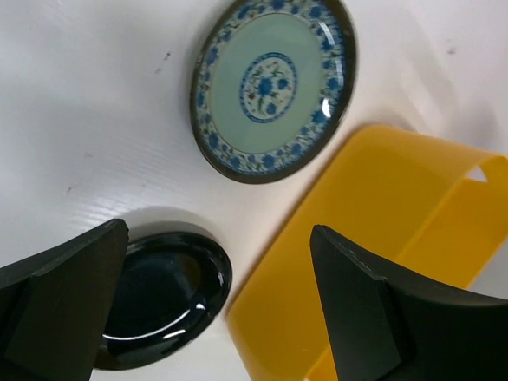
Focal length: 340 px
Input: How far do the arm's fingertips sit from the patterned plate at <274, 81>?
Output: 15.5 cm from the fingertips.
Input: The yellow-orange plastic bin at <399, 191> left of the gripper? Answer yes or no.
Output: no
Input: What's the depth to the yellow-orange plastic bin at <399, 191>?
Output: 27.0 cm, roughly.
